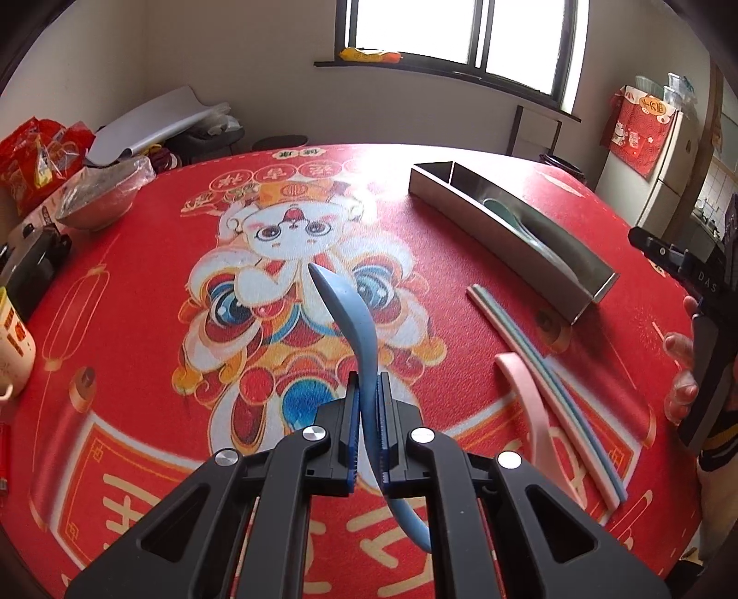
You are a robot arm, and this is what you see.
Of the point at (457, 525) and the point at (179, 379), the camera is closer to the point at (457, 525).
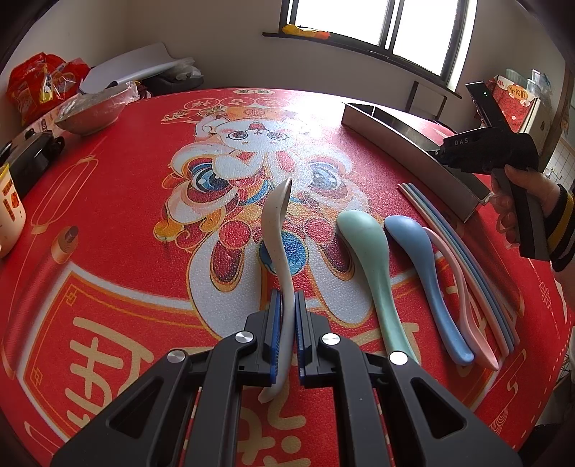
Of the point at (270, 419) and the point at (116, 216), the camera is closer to the point at (270, 419).
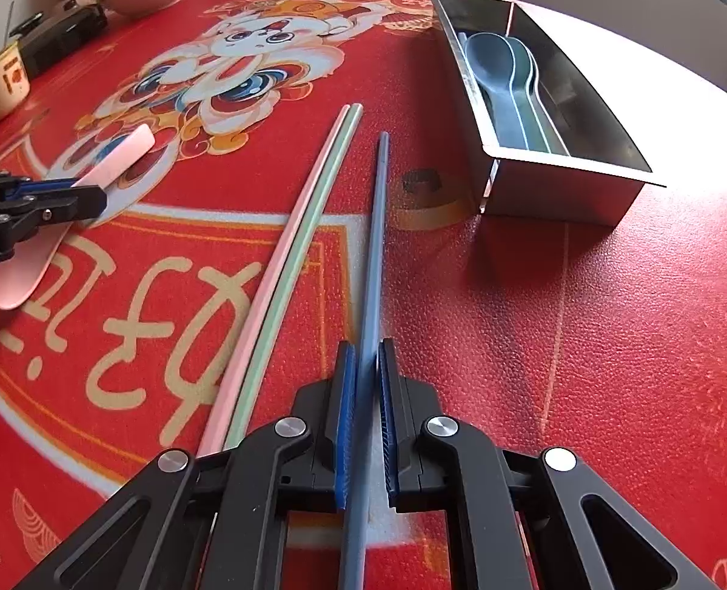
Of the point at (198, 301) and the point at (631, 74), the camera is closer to the point at (198, 301).
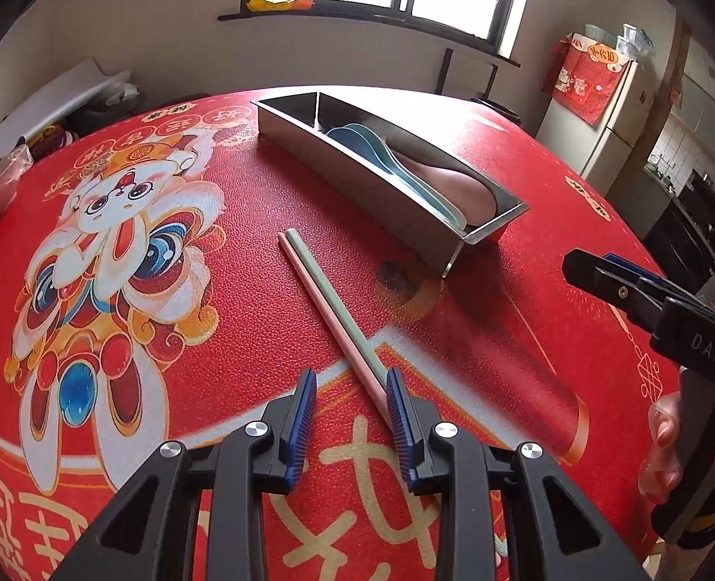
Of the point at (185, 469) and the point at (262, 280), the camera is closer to the point at (185, 469).
